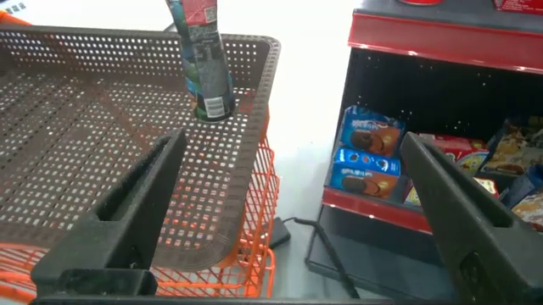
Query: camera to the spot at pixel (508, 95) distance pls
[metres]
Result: I'd say 0.610m.
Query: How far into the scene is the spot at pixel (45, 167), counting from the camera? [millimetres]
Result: 364mm, roughly.
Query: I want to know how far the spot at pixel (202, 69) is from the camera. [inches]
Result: Somewhere near 13.3in.
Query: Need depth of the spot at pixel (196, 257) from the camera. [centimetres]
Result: That's 20.8cm.
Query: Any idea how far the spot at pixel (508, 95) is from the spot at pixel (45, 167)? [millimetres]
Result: Estimated: 875mm.
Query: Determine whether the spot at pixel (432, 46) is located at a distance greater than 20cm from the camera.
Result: Yes.
